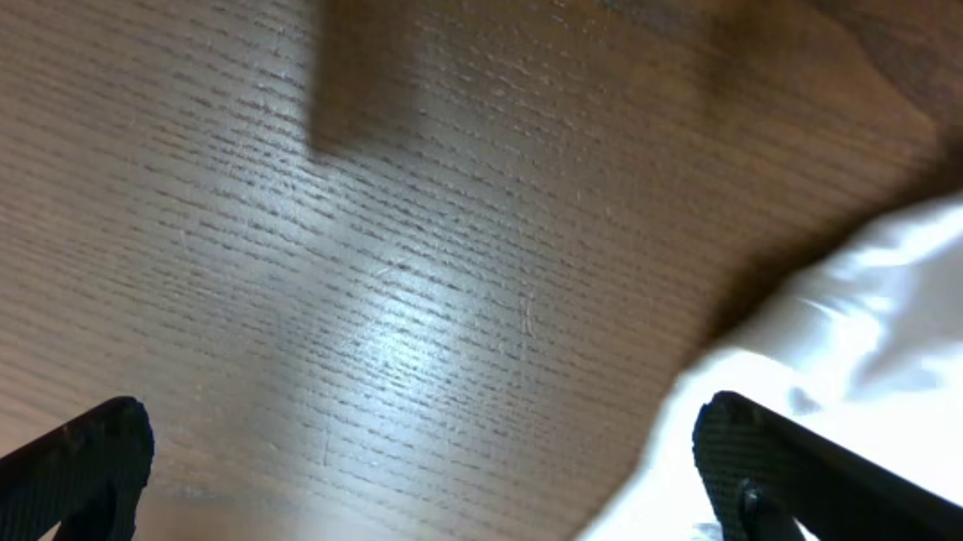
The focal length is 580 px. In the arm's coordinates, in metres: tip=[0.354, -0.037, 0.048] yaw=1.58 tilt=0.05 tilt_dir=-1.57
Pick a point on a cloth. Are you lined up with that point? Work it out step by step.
Cloth: pixel (859, 353)
Where the gripper would land: (431, 249)
Offset right in the image ≈ 0.116 m
Offset up in the image ≈ -0.026 m
Image right, in the arm's axes = (cos(yaw), sin(yaw)) = (cos(1.58), sin(1.58)) = (-0.009, 1.000)
Image up, in the arm's axes = (-sin(yaw), cos(yaw)) = (-1.000, -0.009)
Move = offset right × image right + offset up × image up = 0.116 × (-0.009, 1.000) + (-0.026) × (-1.000, -0.009) = (0.025, 0.116) m
Target = tip + move = (0.354, -0.037) + (0.025, 0.116) = (0.379, 0.079) m
Distance to move = √(0.025² + 0.116²) = 0.119 m
Lined up (within 0.02 m)? 0.119 ≥ 0.02, so no
